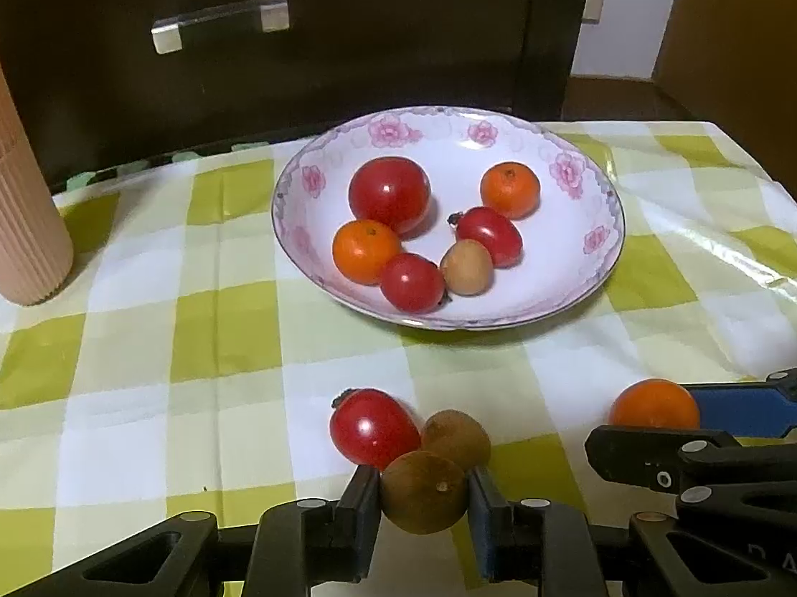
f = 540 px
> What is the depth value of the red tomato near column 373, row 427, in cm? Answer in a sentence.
The distance between the lens and the red tomato near column 373, row 427 is 19.8 centimeters.
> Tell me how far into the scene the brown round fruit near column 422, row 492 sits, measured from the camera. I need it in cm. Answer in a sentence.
Along the camera's viewing axis, the brown round fruit near column 422, row 492 is 14.0 centimeters out.
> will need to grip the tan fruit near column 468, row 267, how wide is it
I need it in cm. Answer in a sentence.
To grasp the tan fruit near column 468, row 267, the gripper must open about 2.4 centimeters.
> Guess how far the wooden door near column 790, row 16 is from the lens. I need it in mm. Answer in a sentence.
The wooden door near column 790, row 16 lies at roughly 520 millimeters from the camera.
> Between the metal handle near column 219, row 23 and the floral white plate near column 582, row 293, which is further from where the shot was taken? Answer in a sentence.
For the floral white plate near column 582, row 293 versus the metal handle near column 219, row 23, the deeper object is the metal handle.
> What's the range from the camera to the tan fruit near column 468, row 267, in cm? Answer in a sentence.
The z-distance from the camera to the tan fruit near column 468, row 267 is 24.5 centimeters.
